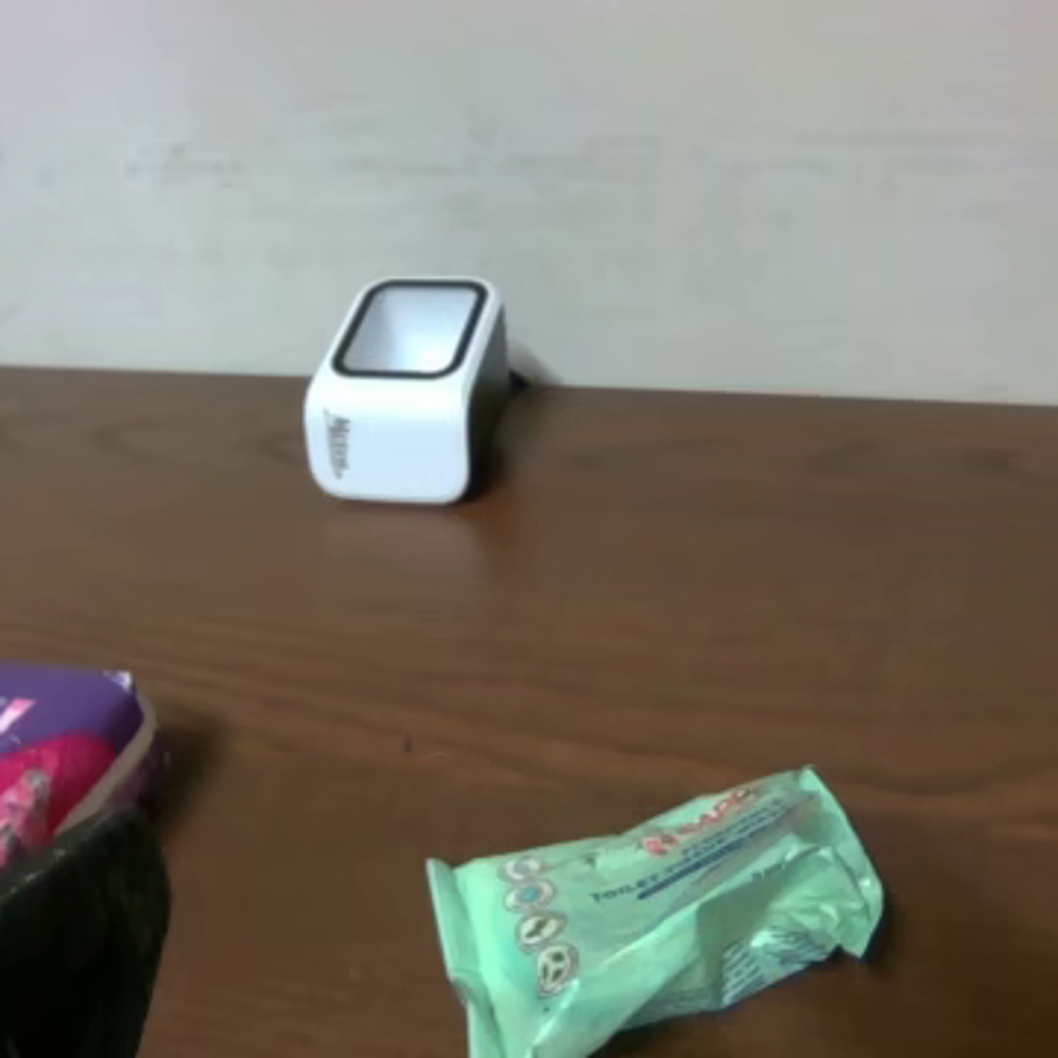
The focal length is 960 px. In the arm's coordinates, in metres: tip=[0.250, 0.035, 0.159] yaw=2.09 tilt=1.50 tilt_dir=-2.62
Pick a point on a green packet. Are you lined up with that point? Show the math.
Green packet: pixel (621, 930)
Going straight down, the gripper lands: below the image
Gap right in the image ~ -0.005 m
Gap up in the image ~ 0.097 m
Image right, in the arm's axes = (cos(yaw), sin(yaw)) = (cos(2.09), sin(2.09)) = (-0.496, 0.868)
Image up, in the arm's axes = (-sin(yaw), cos(yaw)) = (-0.868, -0.496)
Move = gap right * image right + gap up * image up = -0.005 * (-0.496, 0.868) + 0.097 * (-0.868, -0.496) = (-0.082, -0.052) m
Goal = tip + move = (0.250, 0.035) + (-0.082, -0.052) = (0.168, -0.017) m
Length of the move = sqrt((-0.082)**2 + (-0.052)**2) = 0.097 m
Lined up (within 0.02 m)? 0.097 >= 0.02, so no
